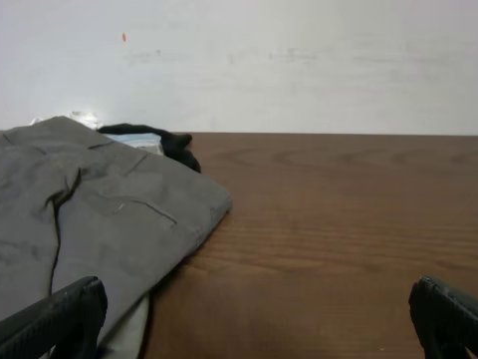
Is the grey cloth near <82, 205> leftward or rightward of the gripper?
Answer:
Left.
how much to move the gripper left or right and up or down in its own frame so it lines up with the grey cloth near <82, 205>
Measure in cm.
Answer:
Left: 19.1 cm / down: 10.4 cm.
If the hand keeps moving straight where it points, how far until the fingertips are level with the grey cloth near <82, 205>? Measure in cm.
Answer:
Approximately 22.5 cm.
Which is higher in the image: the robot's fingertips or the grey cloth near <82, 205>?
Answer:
The grey cloth near <82, 205>.
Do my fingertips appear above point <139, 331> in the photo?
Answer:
Yes.
